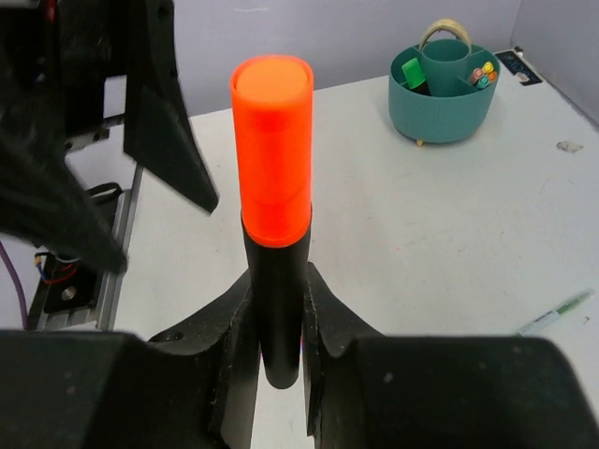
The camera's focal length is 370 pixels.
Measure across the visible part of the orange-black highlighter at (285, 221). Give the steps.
Physical span ≈ 1.5 cm
Edges: (242, 221), (310, 221)
Span in the image = 310 - 242 = 68 px
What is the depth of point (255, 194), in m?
0.074
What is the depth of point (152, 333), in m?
0.444
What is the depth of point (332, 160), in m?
0.573
